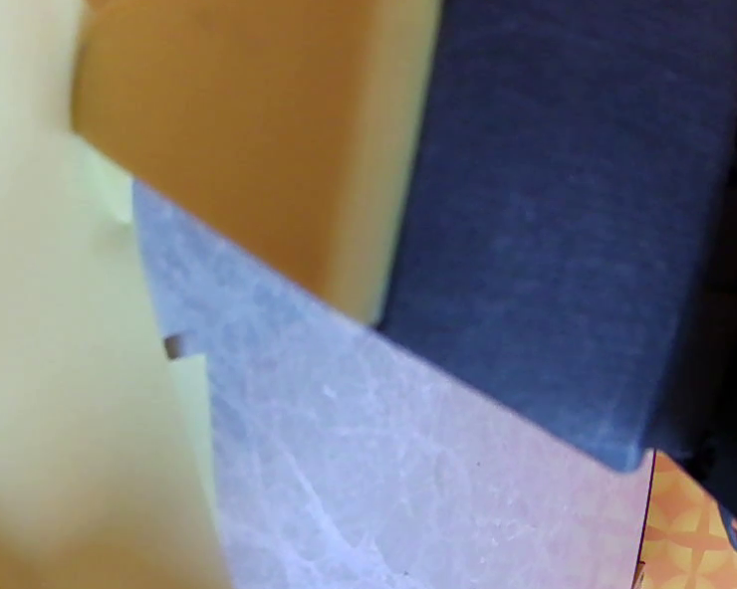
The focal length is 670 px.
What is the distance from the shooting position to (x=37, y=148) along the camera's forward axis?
59 mm

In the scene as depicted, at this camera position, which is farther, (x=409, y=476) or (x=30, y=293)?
(x=409, y=476)

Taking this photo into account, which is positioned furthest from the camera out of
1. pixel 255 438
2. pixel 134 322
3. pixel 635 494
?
pixel 635 494

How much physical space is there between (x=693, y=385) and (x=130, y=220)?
0.06 meters

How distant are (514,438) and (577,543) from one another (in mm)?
134

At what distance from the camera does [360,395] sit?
0.12 metres

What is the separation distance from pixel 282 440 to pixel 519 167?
66 mm

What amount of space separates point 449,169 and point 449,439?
114mm

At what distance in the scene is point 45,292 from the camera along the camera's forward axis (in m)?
0.06

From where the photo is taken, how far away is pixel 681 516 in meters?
0.59

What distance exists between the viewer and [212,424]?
0.290ft

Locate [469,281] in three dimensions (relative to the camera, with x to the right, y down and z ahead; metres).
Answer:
(0.008, -0.001, 0.051)

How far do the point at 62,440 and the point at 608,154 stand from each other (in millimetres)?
57

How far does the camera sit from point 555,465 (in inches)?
9.36

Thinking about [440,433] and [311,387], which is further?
[440,433]

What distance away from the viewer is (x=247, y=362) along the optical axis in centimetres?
9.5

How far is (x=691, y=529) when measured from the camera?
1.906 feet

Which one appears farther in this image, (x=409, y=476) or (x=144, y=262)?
(x=409, y=476)

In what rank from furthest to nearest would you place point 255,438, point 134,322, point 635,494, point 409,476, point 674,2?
point 635,494 → point 409,476 → point 255,438 → point 134,322 → point 674,2

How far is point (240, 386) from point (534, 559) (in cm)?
17.7

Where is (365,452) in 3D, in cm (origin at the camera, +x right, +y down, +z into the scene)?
(0.0, 2.9, 12.2)

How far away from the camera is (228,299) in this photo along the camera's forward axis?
0.297 feet

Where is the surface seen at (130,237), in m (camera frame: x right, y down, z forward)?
(-0.025, -0.006, 0.069)
